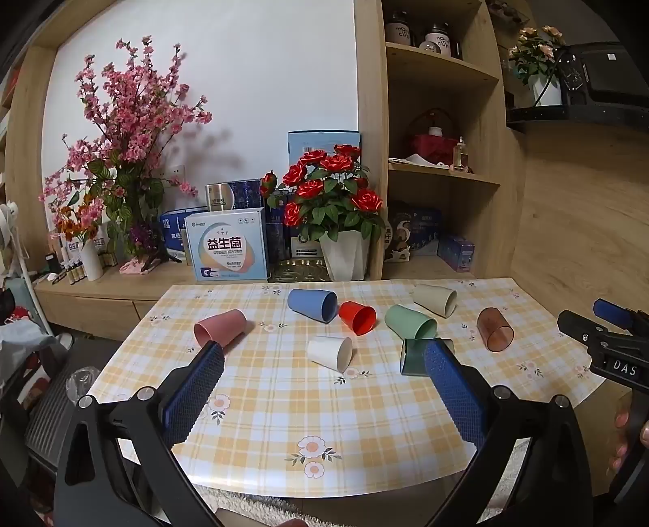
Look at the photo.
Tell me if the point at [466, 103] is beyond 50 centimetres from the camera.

yes

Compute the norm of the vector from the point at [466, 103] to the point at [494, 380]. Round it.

Straight-line distance, the point at [466, 103] to the point at [494, 380]: 96 centimetres.

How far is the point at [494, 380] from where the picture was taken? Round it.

The point at [494, 380] has a depth from the camera of 36 centimetres.

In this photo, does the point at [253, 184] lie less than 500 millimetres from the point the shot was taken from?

no

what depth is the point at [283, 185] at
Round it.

Looking through the camera, the point at [283, 185] is about 74 centimetres away.

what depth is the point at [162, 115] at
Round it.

The distance from the camera to the point at [162, 115] is 61 centimetres.

